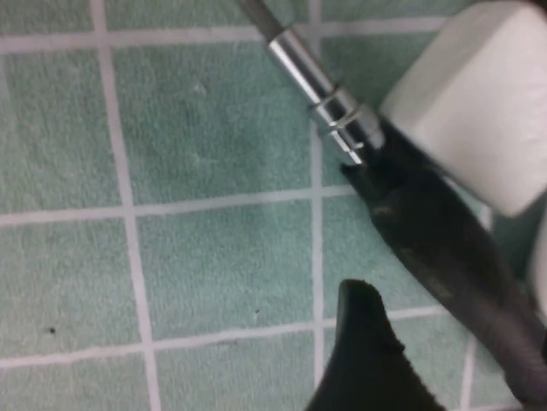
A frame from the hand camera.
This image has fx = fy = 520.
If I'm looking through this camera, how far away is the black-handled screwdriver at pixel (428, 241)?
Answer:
12.5 cm.
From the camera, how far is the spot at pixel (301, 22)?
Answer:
12.3 cm.
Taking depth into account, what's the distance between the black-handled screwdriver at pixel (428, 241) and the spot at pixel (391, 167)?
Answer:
2.0 cm.
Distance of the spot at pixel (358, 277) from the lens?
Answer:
14.6 cm.
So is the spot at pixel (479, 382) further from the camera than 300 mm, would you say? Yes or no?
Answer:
No.
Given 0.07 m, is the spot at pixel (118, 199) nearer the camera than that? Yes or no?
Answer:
No.
